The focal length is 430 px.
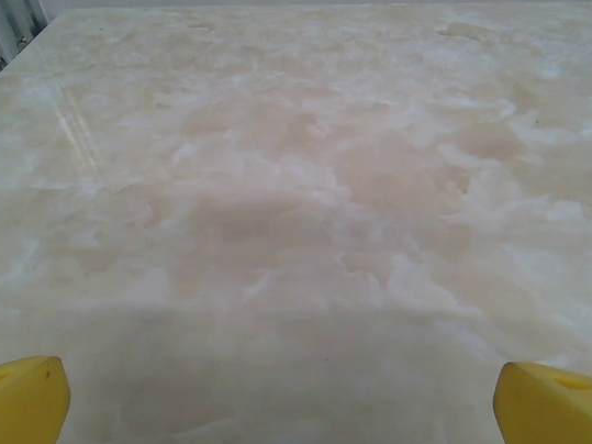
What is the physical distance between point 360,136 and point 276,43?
137mm

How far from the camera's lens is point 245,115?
0.28 m

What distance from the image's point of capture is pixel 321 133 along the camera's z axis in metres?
0.26

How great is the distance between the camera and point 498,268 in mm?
193

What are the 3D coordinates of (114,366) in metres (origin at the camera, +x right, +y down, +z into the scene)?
(-0.071, 0.056, 0.165)

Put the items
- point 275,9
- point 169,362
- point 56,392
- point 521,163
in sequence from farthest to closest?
1. point 275,9
2. point 521,163
3. point 169,362
4. point 56,392

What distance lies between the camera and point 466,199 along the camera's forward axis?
0.22 m

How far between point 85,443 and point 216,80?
9.53 inches

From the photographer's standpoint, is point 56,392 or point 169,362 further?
point 169,362

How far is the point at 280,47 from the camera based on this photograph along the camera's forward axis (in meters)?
0.34

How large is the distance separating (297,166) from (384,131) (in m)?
0.06

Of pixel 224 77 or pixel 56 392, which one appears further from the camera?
pixel 224 77

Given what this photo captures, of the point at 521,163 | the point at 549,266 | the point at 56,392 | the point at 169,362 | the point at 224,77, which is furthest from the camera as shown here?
the point at 224,77

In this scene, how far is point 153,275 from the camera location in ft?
0.64

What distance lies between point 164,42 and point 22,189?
0.18m

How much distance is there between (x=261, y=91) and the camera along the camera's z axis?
0.30 meters

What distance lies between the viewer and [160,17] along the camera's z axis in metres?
0.39

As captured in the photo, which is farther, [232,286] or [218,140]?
[218,140]

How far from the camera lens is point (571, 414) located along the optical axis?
73 millimetres

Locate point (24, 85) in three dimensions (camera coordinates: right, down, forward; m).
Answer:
(-0.203, -0.102, 0.312)

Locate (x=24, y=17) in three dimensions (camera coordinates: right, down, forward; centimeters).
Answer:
(-26.8, -20.3, 41.2)

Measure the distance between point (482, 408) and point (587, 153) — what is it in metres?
0.17

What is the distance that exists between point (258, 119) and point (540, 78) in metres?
0.20
